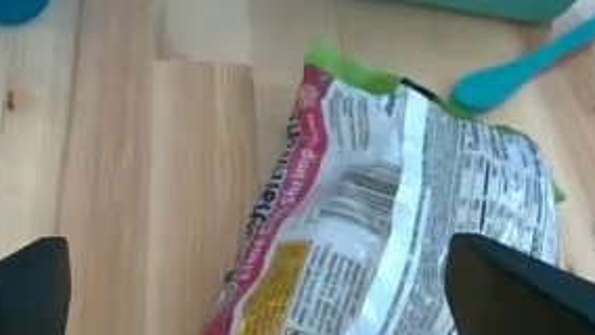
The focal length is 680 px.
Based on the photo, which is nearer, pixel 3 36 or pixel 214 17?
pixel 3 36

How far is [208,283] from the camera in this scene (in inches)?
9.53

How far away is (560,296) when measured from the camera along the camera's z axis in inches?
3.46

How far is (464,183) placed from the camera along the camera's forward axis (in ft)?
0.798

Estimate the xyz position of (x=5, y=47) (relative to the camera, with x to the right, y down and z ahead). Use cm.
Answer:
(-12.7, -5.2, 28.0)

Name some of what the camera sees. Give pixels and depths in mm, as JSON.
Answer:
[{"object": "green-edged ramen packet", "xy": [392, 258], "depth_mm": 213}]

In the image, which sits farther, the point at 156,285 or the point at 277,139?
the point at 277,139

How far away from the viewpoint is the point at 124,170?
260mm

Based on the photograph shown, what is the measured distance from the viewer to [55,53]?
0.933 ft

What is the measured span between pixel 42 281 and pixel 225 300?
0.433 ft

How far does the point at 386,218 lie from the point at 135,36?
0.488 feet

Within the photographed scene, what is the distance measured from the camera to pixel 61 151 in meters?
0.258

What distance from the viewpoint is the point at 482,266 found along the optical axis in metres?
0.101

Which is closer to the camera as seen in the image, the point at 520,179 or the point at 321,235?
the point at 321,235

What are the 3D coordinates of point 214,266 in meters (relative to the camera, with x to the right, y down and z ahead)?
(-0.031, 0.036, 0.246)

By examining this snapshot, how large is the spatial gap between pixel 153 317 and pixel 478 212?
0.377 feet

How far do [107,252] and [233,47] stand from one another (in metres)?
0.117

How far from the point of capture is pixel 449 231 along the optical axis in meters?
0.229
